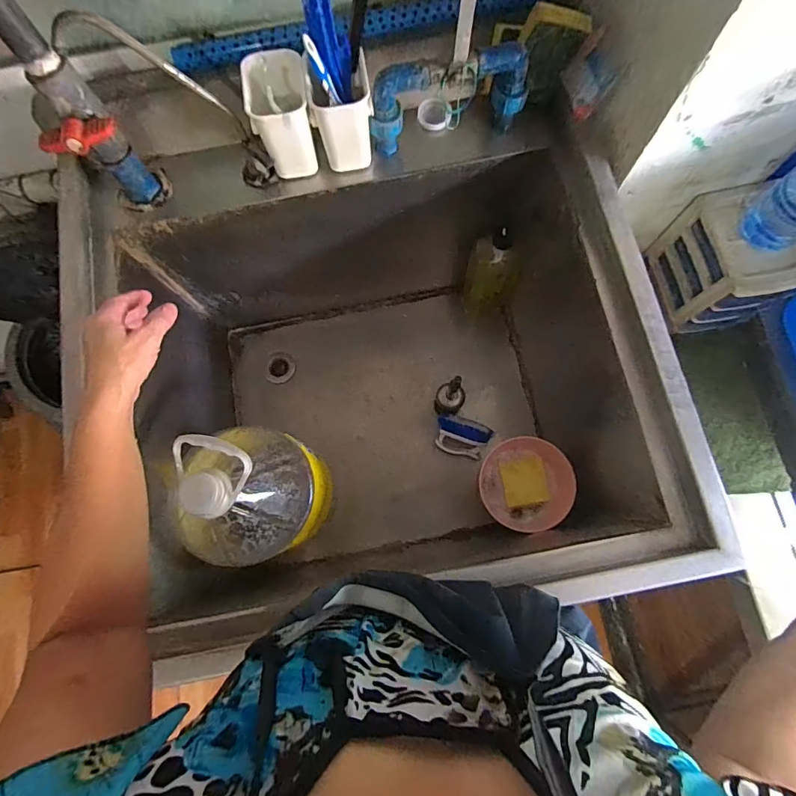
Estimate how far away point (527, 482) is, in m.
0.760
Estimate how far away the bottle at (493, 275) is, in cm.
86.0
